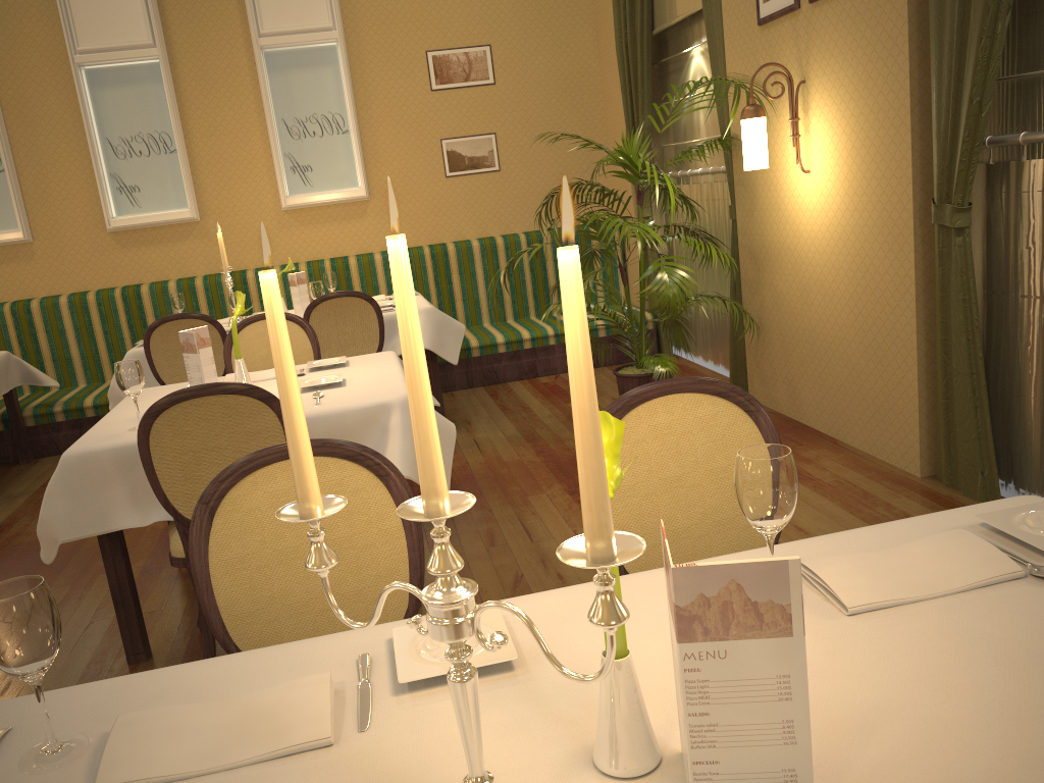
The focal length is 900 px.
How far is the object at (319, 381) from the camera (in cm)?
334.4
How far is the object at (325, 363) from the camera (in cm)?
374.1
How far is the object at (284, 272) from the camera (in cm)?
575.1
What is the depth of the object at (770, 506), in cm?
127.7
